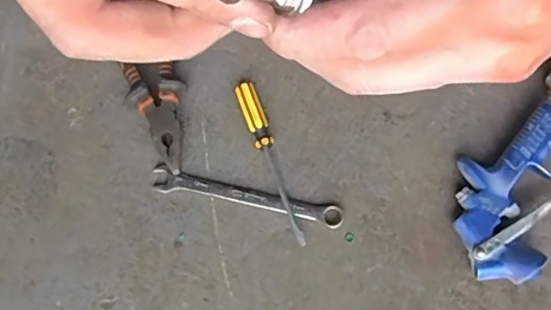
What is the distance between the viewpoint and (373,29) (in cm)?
16.1

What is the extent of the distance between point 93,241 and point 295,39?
41.3 centimetres

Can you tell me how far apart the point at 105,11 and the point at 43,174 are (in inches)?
16.79

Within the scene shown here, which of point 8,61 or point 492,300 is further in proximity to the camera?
point 8,61

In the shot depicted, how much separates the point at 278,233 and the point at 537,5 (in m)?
0.40

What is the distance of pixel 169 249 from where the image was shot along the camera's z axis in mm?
520

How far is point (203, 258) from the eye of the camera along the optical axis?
0.52m

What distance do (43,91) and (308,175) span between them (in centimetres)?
27.9

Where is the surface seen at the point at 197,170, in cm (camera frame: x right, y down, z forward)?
(-7.5, 1.5, 53.8)

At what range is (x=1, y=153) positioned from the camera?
545mm

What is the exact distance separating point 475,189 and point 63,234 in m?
0.39

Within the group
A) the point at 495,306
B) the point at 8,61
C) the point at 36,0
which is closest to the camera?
the point at 36,0

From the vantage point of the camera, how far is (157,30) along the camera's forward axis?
0.527ft

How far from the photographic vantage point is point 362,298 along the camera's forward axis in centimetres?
51.2

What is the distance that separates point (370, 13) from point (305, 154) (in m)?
0.39

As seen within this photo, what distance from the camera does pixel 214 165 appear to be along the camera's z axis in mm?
540

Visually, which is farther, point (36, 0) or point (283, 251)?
point (283, 251)

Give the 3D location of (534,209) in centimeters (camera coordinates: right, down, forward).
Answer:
(24.6, 5.2, 52.8)

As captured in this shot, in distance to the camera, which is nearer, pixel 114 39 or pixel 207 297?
pixel 114 39

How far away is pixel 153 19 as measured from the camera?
16.0 centimetres

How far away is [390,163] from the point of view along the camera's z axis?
54.3 centimetres

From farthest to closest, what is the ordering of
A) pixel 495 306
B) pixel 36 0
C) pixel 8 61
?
pixel 8 61
pixel 495 306
pixel 36 0

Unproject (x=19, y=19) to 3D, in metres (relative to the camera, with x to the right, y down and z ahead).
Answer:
(-0.267, -0.142, 0.580)
